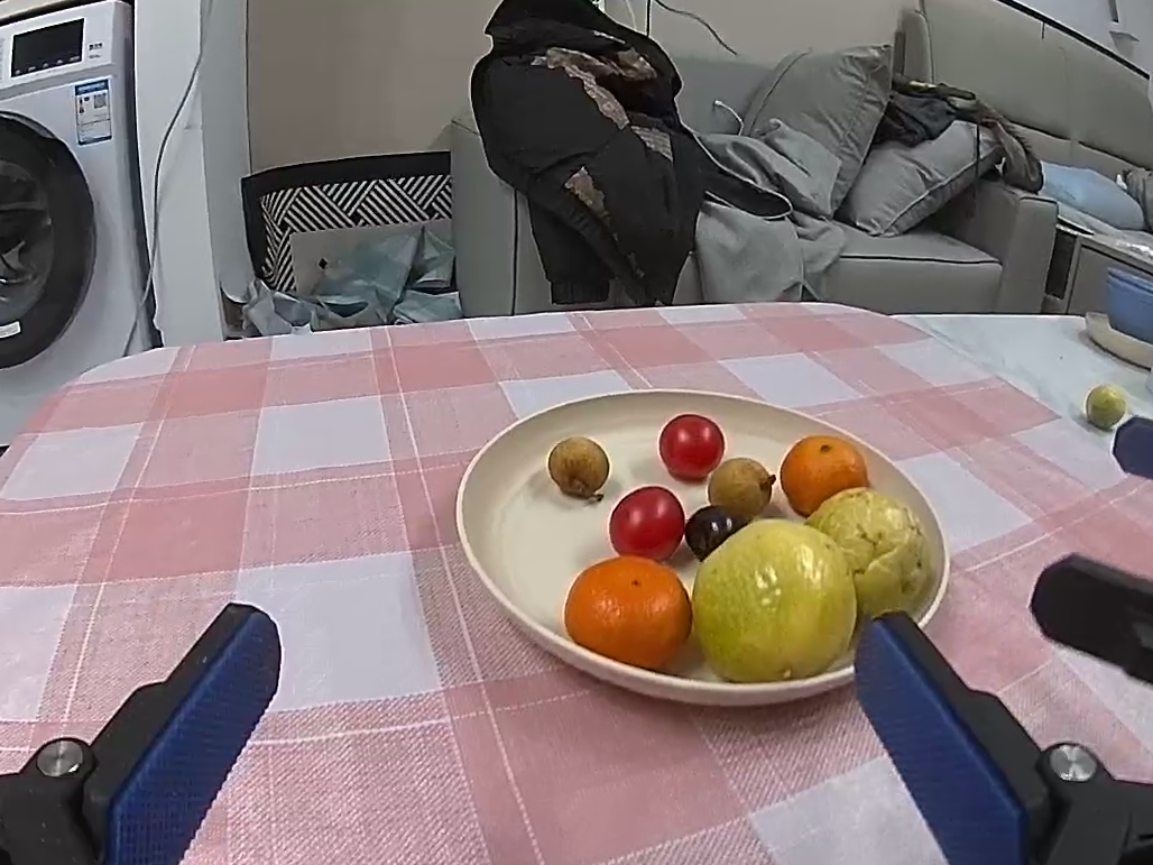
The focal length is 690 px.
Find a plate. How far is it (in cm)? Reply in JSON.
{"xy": [529, 541], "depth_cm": 27.7}
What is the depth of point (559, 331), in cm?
50.4
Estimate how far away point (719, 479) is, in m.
0.29
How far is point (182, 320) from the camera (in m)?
1.15
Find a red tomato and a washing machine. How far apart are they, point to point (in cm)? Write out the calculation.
Red tomato: at (648, 521), depth ≈ 25.6 cm
Washing machine: at (31, 252), depth ≈ 105.8 cm
Gap in the image plane ≈ 116.8 cm
Depth gap = 105.8 - 25.6 = 80.2 cm
Straight-line distance = √(gap in the image plane² + depth gap²) = √(116.8² + 80.2²) = 141.7 cm
